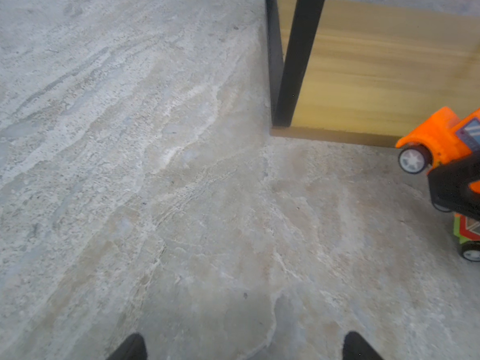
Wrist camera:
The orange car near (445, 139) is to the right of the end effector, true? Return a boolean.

true

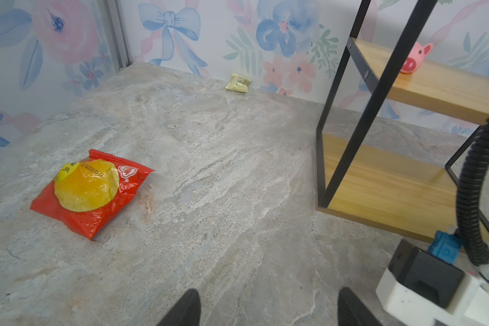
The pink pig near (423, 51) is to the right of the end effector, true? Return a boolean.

true

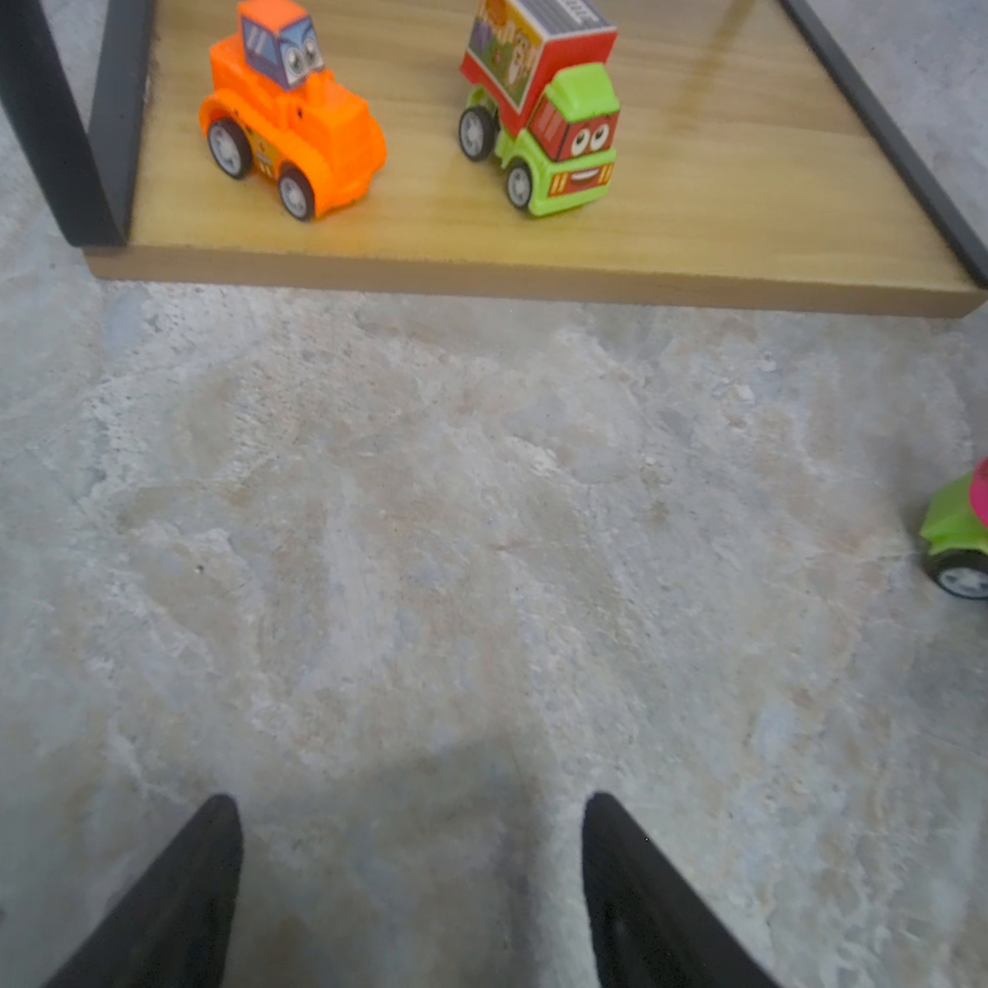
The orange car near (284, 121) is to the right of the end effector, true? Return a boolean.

false

